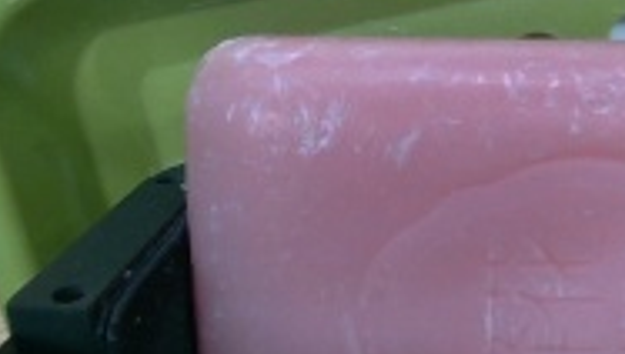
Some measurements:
real distance the pink soap at (559,292) to the spot at (459,78) - 2.2 cm
the green dish at (25,68)/the pink soap at (559,292) closer to camera - the pink soap
d(the spot at (599,155), the spot at (509,151)) - 0.8 cm
camera range to the spot at (459,78) - 6.4 cm
measured depth of the spot at (55,238) - 11.4 cm
farther one between the spot at (38,38) and the spot at (599,155) - the spot at (38,38)
the spot at (218,98) z distance from camera - 6.9 cm
